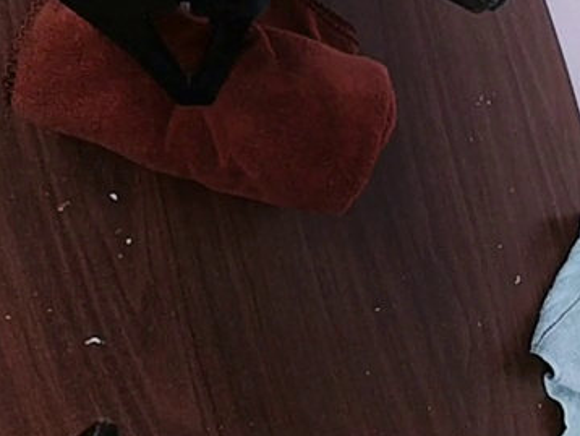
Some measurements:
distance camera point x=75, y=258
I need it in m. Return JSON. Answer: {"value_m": 0.237}
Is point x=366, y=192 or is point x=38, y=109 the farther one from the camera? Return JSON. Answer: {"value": "point x=366, y=192"}
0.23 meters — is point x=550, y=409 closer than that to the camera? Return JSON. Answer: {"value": false}
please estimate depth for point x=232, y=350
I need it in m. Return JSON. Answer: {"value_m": 0.270}
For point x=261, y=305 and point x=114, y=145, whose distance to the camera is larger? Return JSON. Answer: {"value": "point x=261, y=305"}
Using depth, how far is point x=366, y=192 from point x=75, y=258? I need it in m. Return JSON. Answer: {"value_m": 0.170}
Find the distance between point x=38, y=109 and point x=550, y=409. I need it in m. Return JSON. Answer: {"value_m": 0.411}
